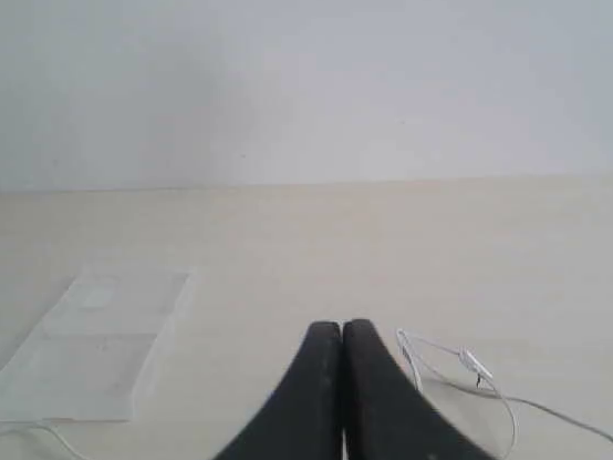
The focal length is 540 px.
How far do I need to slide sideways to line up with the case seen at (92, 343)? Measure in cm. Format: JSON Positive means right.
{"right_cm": -19.3}
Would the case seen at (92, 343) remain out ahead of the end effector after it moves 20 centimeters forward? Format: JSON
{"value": true}
